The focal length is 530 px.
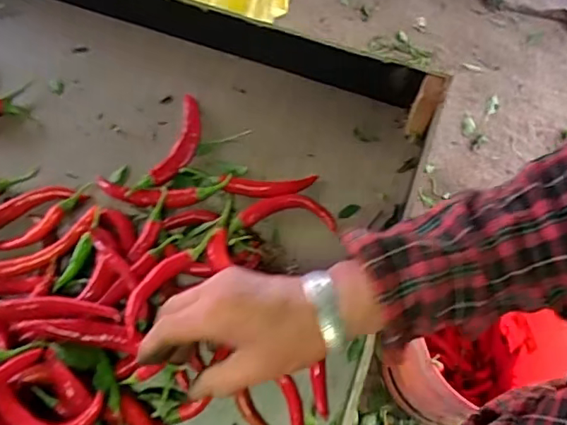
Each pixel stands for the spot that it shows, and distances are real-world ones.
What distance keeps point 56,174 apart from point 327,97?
1.030ft

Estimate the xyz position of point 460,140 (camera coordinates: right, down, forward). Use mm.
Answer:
(503, -203, 1513)

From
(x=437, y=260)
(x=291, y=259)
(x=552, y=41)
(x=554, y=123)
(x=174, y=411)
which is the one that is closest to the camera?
(x=437, y=260)

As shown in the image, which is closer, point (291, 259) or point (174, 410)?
point (174, 410)

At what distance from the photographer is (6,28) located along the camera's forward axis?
2.140 ft

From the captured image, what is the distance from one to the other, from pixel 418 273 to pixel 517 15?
1.780m

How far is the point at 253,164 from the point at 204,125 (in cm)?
7.5

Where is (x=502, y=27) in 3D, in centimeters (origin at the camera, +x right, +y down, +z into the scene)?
(72.6, -61.5, 176.7)

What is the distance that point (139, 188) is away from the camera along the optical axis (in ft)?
1.798

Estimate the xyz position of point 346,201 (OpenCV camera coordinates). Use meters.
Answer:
(0.067, -0.012, 0.566)

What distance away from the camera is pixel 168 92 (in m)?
0.613

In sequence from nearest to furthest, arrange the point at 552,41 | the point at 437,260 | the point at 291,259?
the point at 437,260 → the point at 291,259 → the point at 552,41

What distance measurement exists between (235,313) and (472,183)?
1285mm

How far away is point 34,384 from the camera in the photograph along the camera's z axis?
0.452m

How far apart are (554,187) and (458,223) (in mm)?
61

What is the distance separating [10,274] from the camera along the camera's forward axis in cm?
48.7

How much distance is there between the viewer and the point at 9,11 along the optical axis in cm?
66.5

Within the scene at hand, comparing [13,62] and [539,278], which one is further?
[13,62]

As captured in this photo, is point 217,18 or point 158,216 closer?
point 158,216

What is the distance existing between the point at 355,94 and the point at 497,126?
1.080 metres

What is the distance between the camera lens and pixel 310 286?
34.2 cm

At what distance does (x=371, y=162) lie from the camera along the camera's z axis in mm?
584

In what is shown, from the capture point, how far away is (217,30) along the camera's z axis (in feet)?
2.010
